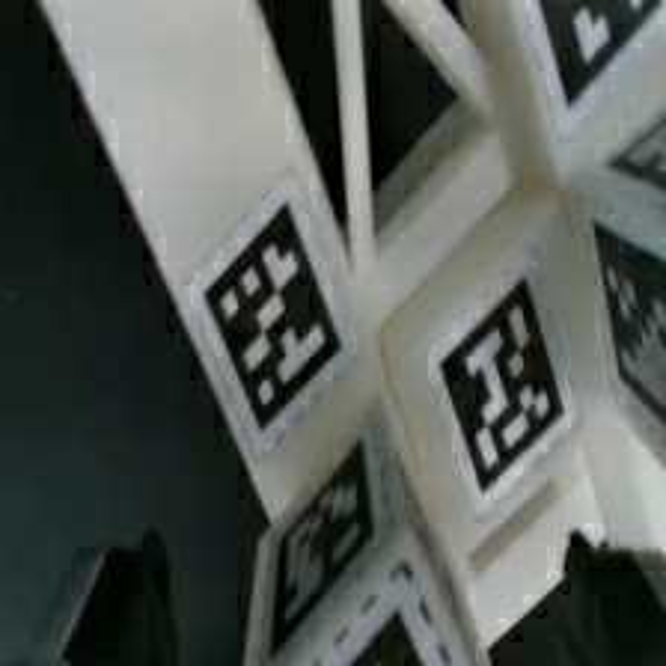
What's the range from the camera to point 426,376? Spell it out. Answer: ten centimetres
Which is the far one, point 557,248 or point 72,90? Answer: point 72,90
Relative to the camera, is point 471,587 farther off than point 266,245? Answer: yes
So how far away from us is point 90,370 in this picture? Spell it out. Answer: twenty centimetres
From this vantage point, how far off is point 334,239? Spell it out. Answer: nine centimetres
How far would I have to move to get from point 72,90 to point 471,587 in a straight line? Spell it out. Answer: nineteen centimetres
